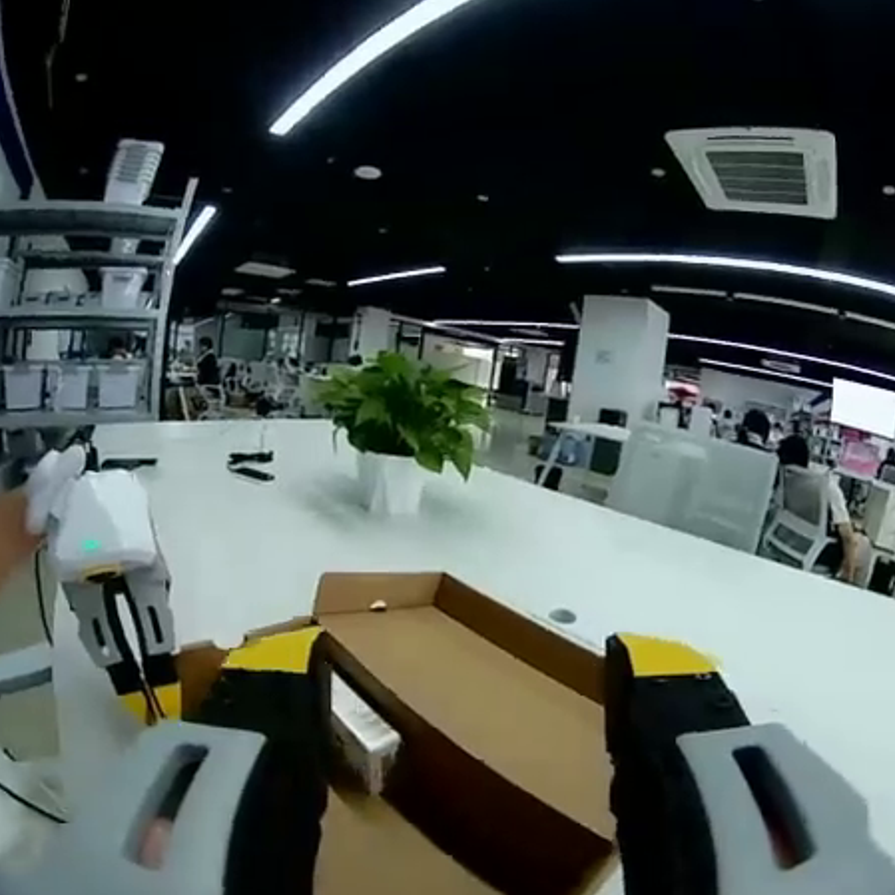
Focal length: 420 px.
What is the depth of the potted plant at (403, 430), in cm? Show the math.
True size ≈ 24.8 cm
Edge pixels: (359, 450), (476, 398)
Size in the image = √((476 − 359)² + (450 − 398)²) = 128 px
Depth = focal length × true size / size in the image = 420 × 24.8 / 128 = 81.4 cm
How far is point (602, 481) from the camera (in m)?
4.140
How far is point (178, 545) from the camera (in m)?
0.537
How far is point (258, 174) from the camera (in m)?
2.707
